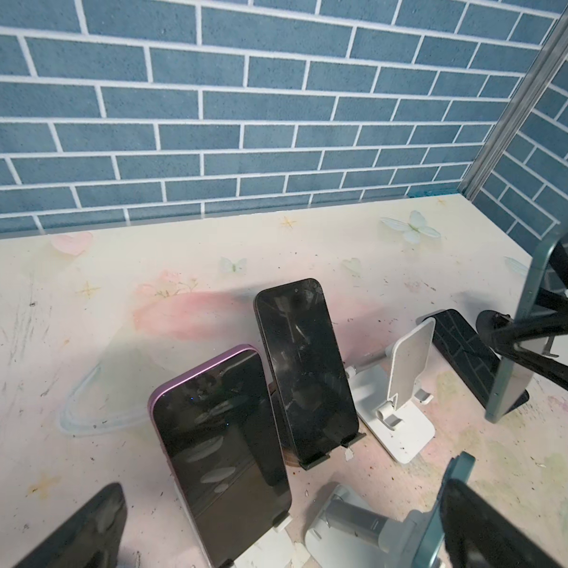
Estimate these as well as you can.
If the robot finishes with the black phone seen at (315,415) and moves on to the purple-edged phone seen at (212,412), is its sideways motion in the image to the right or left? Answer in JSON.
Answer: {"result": "left"}
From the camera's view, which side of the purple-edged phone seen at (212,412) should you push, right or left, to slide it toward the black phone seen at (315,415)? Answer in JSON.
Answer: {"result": "left"}
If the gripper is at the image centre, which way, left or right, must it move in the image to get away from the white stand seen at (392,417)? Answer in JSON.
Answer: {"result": "left"}
